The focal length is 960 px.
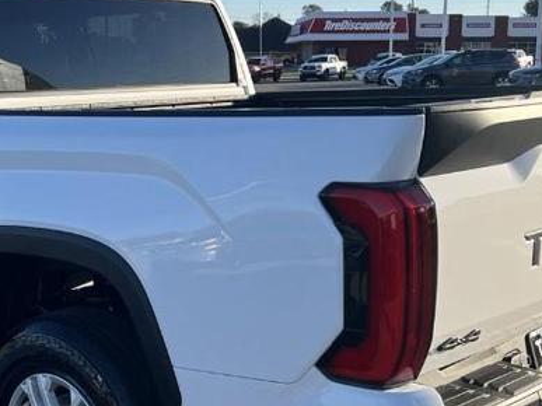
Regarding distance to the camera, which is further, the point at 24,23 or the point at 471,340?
the point at 24,23

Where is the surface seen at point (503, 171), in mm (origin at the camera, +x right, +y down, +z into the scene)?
(600, -83, 2570)

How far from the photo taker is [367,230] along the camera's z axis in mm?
2248

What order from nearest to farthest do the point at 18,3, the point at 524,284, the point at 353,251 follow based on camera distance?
the point at 353,251, the point at 524,284, the point at 18,3

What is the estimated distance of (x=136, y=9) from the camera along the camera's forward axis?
4.43 m

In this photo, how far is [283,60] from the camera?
6843cm

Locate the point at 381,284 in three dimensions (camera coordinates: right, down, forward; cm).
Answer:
(25, 19, 226)

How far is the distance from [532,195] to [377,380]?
0.73 meters

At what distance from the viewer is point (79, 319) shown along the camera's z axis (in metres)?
2.94

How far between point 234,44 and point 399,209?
9.74ft

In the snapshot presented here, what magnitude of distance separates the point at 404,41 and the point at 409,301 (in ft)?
239

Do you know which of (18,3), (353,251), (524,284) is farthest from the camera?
(18,3)

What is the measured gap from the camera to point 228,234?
2.45 meters

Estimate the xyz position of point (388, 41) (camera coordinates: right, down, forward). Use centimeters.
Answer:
(870, -1210, 7291)

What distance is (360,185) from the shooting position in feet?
7.45

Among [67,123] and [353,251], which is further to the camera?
[67,123]

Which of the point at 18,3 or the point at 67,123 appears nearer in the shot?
the point at 67,123

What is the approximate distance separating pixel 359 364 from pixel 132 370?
2.57ft

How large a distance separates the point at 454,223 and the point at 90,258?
104cm

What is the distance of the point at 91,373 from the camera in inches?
110

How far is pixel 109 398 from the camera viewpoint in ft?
9.05

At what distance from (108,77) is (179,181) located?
1.85m

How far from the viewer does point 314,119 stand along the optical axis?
2315 mm
